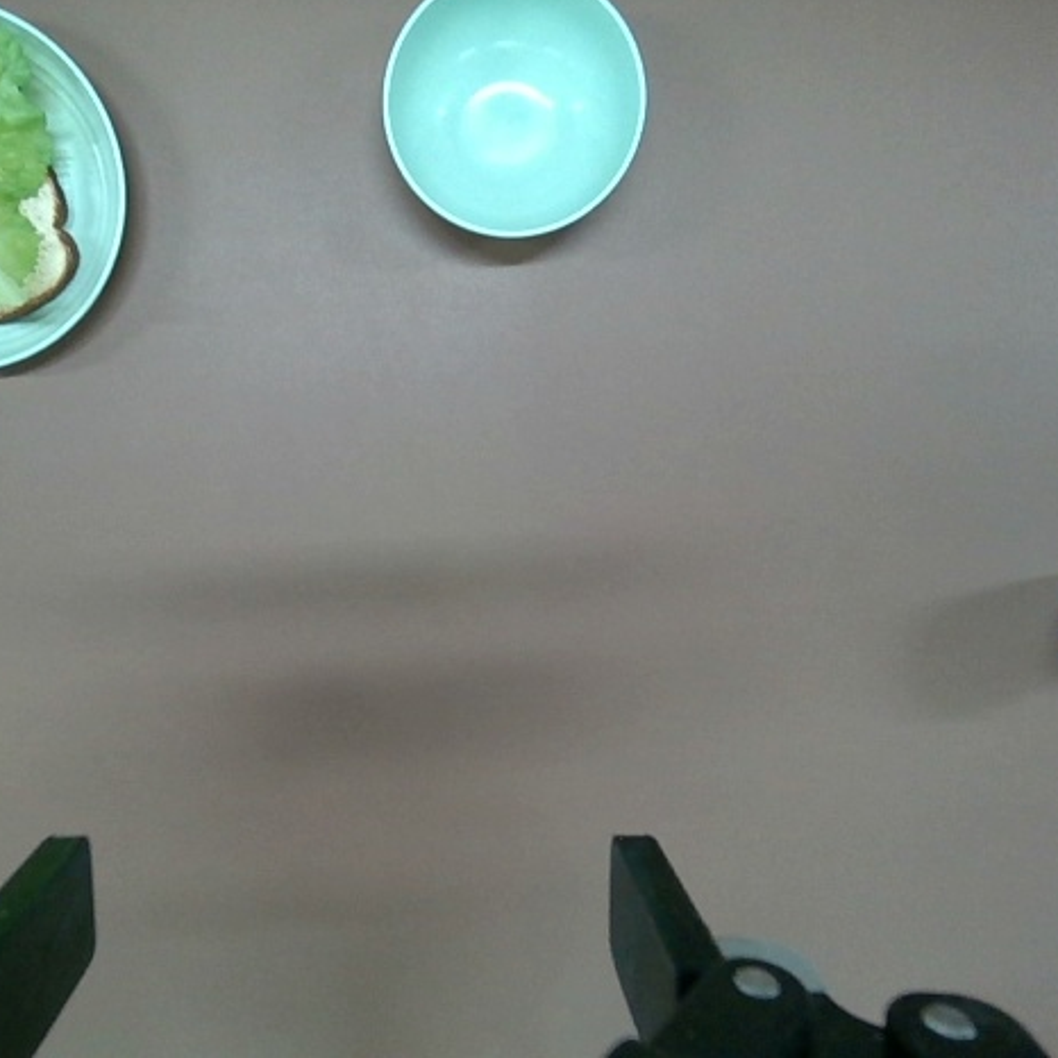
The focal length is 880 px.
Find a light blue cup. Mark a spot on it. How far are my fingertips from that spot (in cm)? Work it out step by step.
Where the fingertips would meet: at (353, 855), depth ≈ 16.4 cm
Light blue cup: at (516, 94), depth ≈ 48.8 cm
Ahead = object depth - fingertip depth = 48.8 - 16.4 = 32.4 cm
Right of the fingertips ≈ 7.0 cm
Down from the fingertips ≈ -30.1 cm
Total distance = √(ahead² + right² + down²) = √(32.4² + 7.0² + (-30.1)²) = 44.8 cm
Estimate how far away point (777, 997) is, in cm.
10.1
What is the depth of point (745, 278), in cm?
51.4
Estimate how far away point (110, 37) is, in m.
0.493
